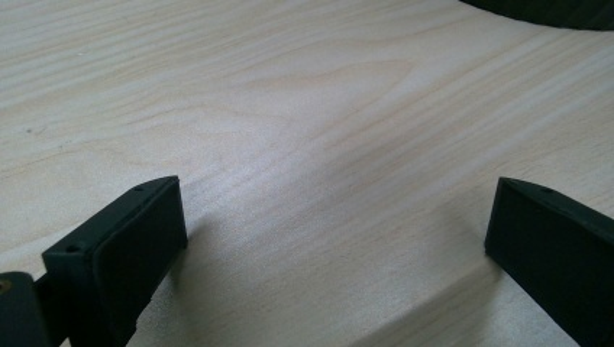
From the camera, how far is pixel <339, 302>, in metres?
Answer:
Around 0.090 m
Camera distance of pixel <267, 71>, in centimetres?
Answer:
Around 12.8 cm
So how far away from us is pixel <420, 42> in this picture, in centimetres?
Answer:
Around 13.4 cm
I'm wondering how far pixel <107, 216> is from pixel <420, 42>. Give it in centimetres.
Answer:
Around 13.1 cm
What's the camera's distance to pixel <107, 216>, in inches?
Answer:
Around 2.6 in
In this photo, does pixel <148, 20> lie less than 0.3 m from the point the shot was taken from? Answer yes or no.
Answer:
Yes
